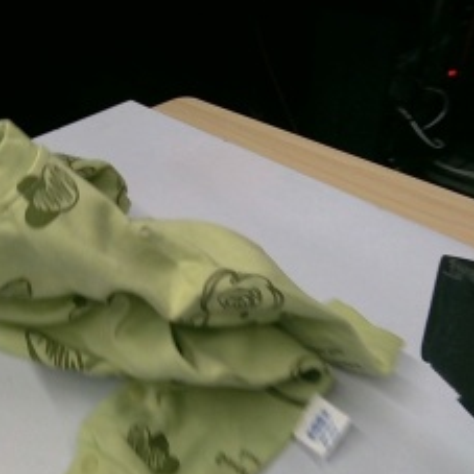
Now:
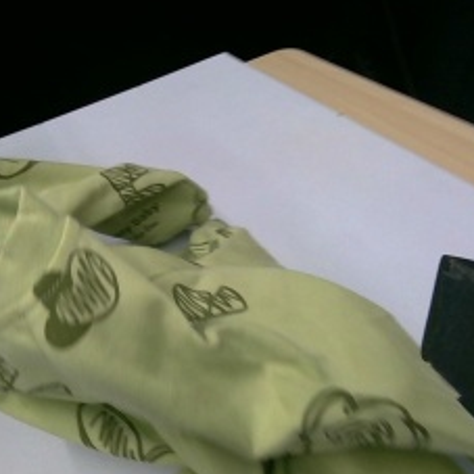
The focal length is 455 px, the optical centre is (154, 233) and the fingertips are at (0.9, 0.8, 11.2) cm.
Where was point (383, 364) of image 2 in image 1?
[256, 261]
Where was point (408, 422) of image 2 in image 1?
[271, 289]
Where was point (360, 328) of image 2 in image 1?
[240, 246]
